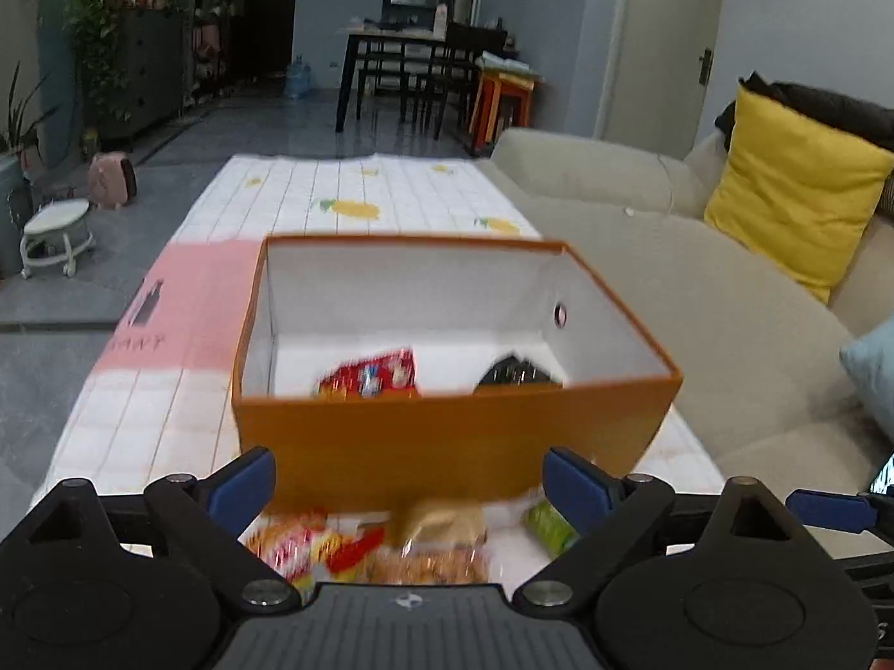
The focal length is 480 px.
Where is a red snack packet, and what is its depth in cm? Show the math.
Location: (371, 377)
Opposite edges: (323, 376), (414, 370)
Span in pixels = √((414 - 323)² + (376 - 370)²) = 91 px
Real span ≈ 7.3 cm
Distance from the camera = focal length × real span / span in pixels = 480 × 7.3 / 91 = 38.5 cm
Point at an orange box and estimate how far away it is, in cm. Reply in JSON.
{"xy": [451, 431], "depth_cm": 27.9}
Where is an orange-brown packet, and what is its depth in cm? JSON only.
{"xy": [438, 559], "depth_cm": 26.6}
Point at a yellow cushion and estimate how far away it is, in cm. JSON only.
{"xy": [792, 200], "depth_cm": 78.1}
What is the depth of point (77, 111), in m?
2.177
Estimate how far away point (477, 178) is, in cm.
102.3
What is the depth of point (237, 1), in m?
4.385
